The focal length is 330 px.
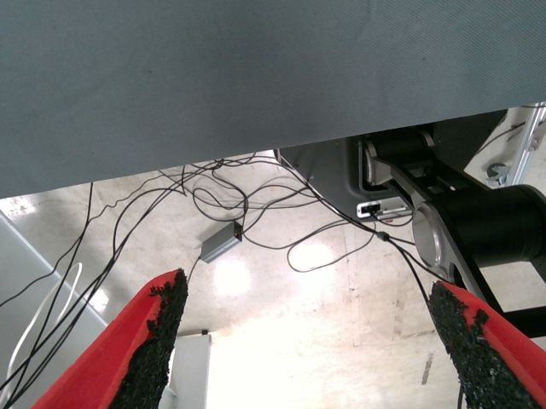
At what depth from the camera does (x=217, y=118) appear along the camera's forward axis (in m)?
0.21

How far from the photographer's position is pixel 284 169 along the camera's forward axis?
50.73 inches

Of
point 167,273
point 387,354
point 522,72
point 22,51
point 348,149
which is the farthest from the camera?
point 387,354

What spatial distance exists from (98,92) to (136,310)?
164 millimetres

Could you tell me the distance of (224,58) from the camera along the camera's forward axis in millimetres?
185

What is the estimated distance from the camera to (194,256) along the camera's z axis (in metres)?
1.57

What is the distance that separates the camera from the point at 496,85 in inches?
8.18

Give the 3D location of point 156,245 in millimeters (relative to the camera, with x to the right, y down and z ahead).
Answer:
(-557, 173, 1508)

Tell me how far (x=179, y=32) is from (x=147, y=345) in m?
0.16

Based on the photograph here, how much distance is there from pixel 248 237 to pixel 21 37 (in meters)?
1.36

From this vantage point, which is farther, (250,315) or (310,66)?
(250,315)

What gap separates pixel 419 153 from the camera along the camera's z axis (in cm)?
81.7

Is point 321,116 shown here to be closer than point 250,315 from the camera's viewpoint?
Yes

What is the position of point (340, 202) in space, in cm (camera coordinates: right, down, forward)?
(18.6, -1.6, 99.8)

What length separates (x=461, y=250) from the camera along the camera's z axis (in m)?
0.46

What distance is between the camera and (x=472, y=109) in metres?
0.22

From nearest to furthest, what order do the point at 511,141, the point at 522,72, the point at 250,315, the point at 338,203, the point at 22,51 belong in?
the point at 22,51
the point at 522,72
the point at 338,203
the point at 511,141
the point at 250,315

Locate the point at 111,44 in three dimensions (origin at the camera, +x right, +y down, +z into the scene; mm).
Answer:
(-89, -87, 175)

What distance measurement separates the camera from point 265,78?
19.4 centimetres

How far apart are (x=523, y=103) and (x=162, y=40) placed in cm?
22.9

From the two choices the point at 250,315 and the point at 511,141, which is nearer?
the point at 511,141

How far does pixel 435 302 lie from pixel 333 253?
1.56 metres

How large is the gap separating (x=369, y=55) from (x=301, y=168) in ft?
2.39
